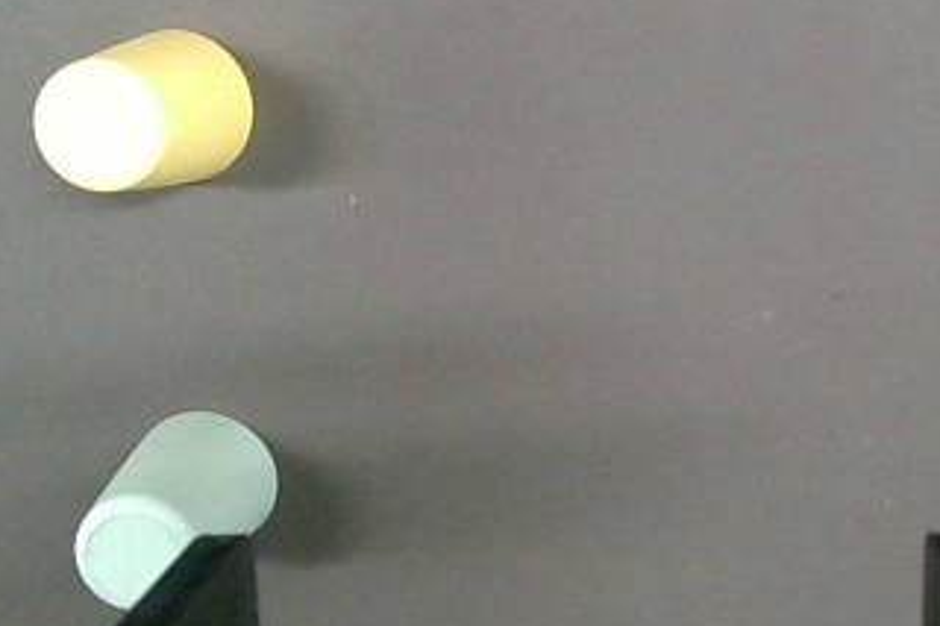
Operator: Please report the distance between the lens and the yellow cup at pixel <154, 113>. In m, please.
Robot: 0.482 meters
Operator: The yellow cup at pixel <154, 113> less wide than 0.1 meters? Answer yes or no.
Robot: yes
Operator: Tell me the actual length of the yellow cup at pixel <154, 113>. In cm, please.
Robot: 9.8 centimeters
